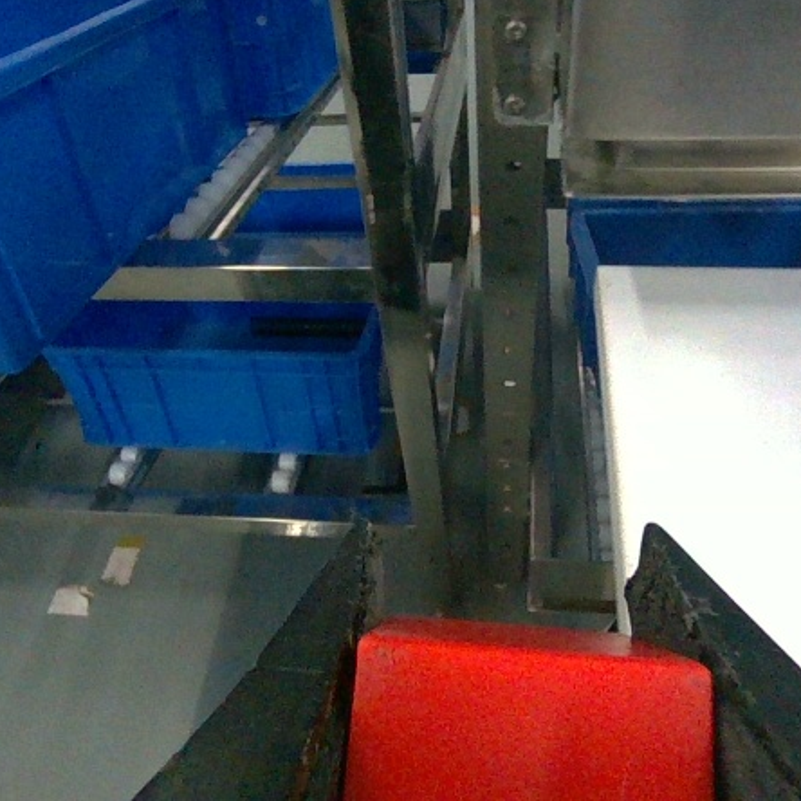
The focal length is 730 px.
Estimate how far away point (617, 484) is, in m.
0.365
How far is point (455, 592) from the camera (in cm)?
106.2
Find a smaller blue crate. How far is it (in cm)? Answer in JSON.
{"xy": [161, 376], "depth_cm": 92.1}
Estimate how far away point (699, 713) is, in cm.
7.5
